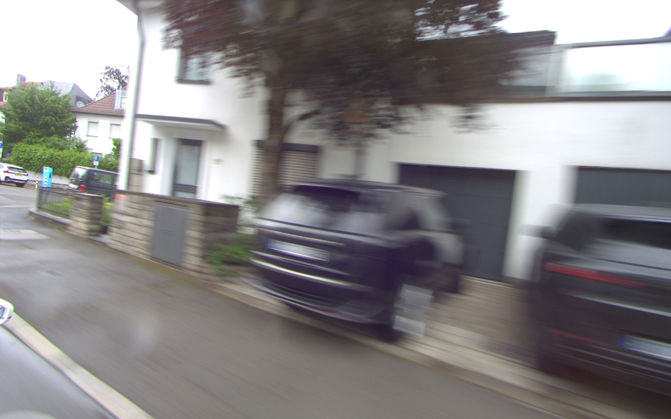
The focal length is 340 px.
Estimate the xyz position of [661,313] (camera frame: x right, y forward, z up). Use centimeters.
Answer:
(238, 253, -67)

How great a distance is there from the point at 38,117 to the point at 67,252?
39037 millimetres

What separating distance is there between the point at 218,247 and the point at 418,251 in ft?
12.1

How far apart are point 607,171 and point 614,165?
20cm

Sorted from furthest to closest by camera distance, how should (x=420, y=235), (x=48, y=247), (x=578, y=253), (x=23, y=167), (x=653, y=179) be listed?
(x=23, y=167), (x=48, y=247), (x=653, y=179), (x=420, y=235), (x=578, y=253)

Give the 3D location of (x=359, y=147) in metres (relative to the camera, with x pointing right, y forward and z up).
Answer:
(0.49, 7.39, 1.47)

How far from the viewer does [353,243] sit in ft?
10.7

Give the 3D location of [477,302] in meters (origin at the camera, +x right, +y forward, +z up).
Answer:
(2.52, 6.20, -1.44)

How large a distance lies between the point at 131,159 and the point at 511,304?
10.6 meters

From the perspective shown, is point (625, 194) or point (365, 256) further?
point (625, 194)

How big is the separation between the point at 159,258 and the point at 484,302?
6011mm

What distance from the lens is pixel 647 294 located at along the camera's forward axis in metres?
2.60

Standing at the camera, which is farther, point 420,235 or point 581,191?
point 581,191

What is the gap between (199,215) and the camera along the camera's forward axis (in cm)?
584

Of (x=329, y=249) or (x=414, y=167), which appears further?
(x=414, y=167)

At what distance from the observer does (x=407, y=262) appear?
376 cm

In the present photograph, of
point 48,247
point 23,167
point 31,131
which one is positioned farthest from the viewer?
point 31,131

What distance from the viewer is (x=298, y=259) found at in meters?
3.52

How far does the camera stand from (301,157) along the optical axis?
910 cm

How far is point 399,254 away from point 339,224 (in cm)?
71

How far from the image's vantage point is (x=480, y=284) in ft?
25.2

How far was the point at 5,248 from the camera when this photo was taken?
21.8ft

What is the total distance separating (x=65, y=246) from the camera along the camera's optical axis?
24.3 feet
